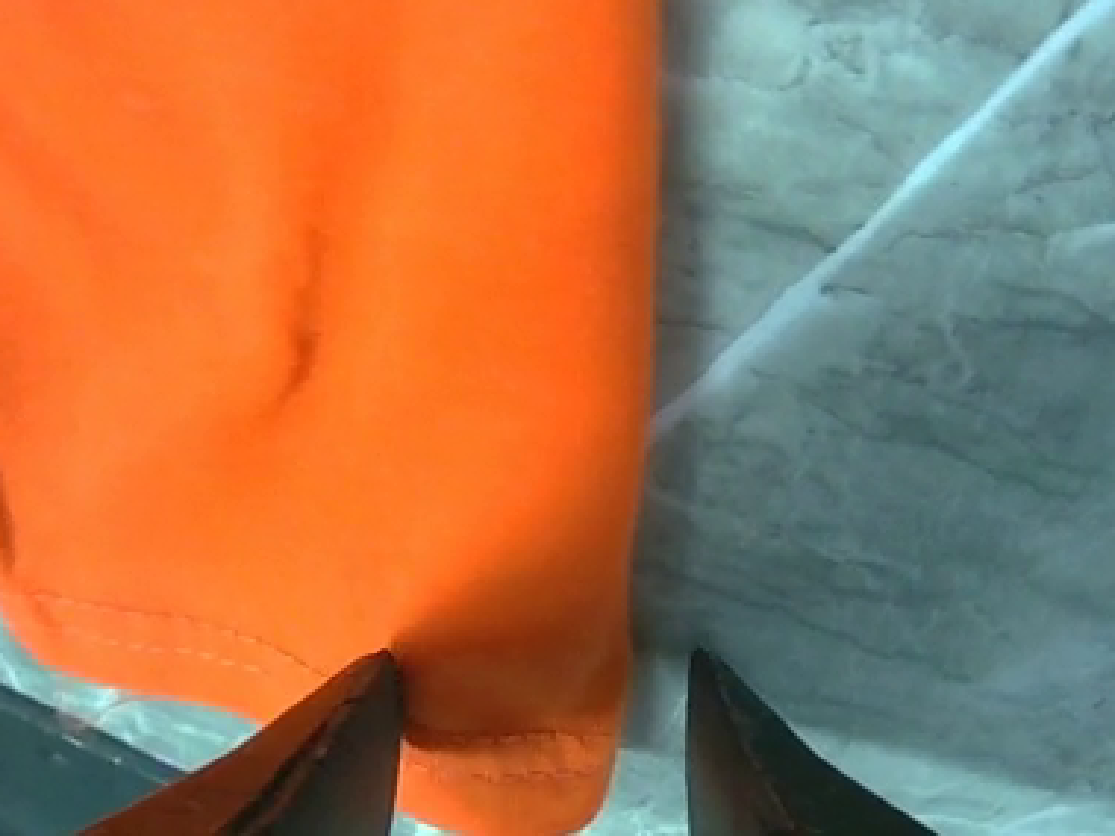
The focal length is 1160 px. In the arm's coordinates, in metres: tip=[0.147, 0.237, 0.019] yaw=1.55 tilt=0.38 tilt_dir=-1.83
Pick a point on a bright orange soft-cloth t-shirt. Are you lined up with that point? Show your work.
Bright orange soft-cloth t-shirt: at (133, 231)
Where the gripper would land: (537, 684)
Gap right in the picture ≈ -0.048 m
Gap up in the picture ≈ 0.054 m
Picture right, in the arm's axes = (cos(yaw), sin(yaw)) = (cos(1.55), sin(1.55)) = (0.021, 1.000)
Picture up, in the arm's axes = (-sin(yaw), cos(yaw)) = (-1.000, 0.021)
Move = gap right × picture right + gap up × picture up = -0.048 × (0.021, 1.000) + 0.054 × (-1.000, 0.021) = (-0.055, -0.047) m
New position = tip + move = (0.147, 0.237) + (-0.055, -0.047) = (0.092, 0.190) m
Distance to move = √((-0.055)² + (-0.047)²) = 0.072 m
Lined up (within 0.02 m)? 0.072 ≥ 0.02, so no
